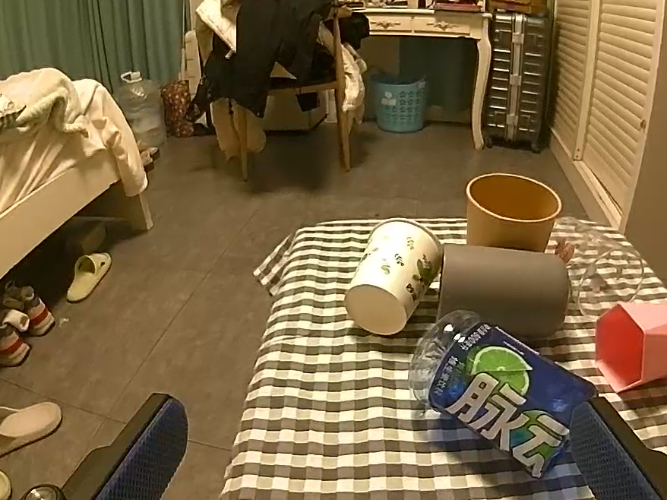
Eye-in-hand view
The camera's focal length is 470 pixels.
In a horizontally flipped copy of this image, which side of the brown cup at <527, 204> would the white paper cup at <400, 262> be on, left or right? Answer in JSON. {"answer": "right"}
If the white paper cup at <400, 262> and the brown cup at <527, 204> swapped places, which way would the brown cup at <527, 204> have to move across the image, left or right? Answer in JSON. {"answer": "left"}
